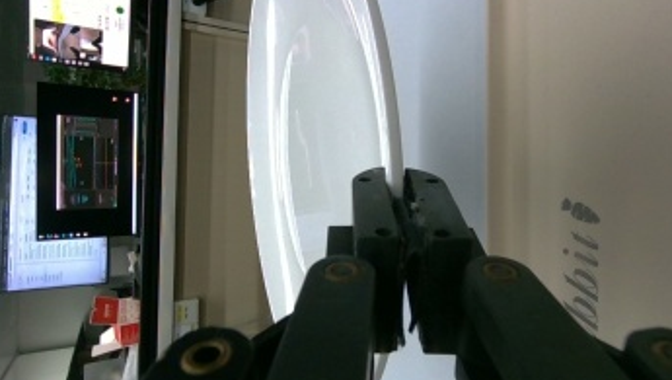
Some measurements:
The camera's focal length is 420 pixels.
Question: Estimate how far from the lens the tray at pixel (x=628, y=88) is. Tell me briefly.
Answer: The depth is 18 cm.

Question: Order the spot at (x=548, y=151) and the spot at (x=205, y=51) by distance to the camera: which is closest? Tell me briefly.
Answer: That would be the spot at (x=548, y=151).

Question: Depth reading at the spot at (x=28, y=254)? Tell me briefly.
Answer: Its depth is about 373 cm.

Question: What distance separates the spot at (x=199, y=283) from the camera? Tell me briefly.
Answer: Roughly 151 cm.

